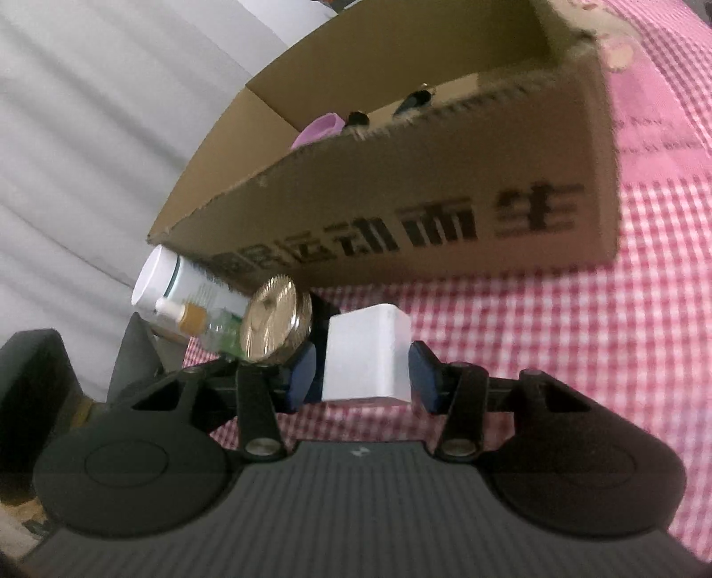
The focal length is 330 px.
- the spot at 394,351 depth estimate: 14 centimeters
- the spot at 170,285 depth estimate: 21 centimeters
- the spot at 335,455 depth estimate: 5 centimeters
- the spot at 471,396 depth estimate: 8 centimeters
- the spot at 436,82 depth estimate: 27 centimeters
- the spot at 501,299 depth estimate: 16 centimeters
